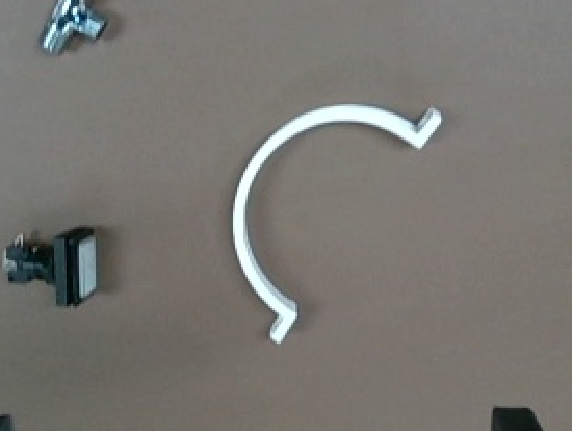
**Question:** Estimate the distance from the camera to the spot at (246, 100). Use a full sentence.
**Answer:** Measured from the camera, the spot at (246, 100) is 56.9 cm away.

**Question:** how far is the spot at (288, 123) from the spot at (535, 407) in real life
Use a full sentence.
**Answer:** A string stretched from the spot at (535, 407) to the spot at (288, 123) would measure 28.2 cm.

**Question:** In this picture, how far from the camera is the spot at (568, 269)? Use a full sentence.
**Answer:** The scene depth at the spot at (568, 269) is 59.1 cm.

